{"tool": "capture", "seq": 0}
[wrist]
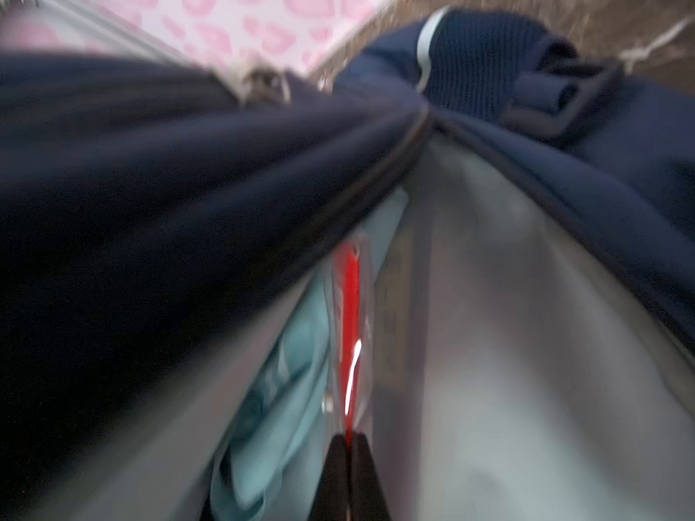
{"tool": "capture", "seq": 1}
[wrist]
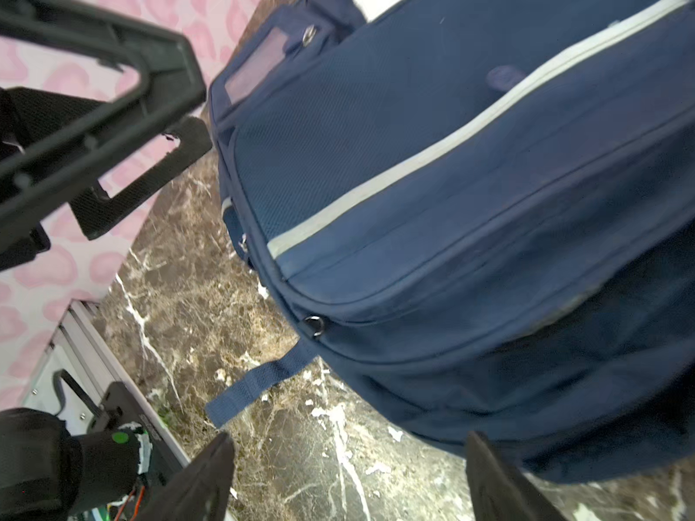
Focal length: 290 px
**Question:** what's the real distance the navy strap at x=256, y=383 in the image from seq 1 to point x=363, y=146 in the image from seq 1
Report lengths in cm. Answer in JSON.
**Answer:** {"estimate_cm": 22.9}

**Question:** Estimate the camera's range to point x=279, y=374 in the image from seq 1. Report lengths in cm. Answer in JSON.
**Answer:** {"estimate_cm": 27.5}

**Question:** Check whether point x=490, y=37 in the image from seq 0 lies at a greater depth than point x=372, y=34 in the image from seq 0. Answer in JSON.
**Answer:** {"estimate": false}

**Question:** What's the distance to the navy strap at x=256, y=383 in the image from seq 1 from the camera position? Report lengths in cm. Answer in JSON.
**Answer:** {"estimate_cm": 28.2}

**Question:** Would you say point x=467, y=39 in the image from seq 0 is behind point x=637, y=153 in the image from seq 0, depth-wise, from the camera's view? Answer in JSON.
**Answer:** {"estimate": true}

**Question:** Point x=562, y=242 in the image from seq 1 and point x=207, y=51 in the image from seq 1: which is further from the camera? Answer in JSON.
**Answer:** {"estimate": "point x=207, y=51 in the image from seq 1"}

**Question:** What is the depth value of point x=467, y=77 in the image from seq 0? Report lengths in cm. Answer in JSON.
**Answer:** {"estimate_cm": 16.7}

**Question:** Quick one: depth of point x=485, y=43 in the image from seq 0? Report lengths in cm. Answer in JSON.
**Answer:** {"estimate_cm": 16.2}

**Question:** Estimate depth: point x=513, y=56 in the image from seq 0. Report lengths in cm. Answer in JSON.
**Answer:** {"estimate_cm": 15.8}

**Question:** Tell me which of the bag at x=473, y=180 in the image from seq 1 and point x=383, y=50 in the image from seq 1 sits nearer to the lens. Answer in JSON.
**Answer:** {"estimate": "bag at x=473, y=180 in the image from seq 1"}

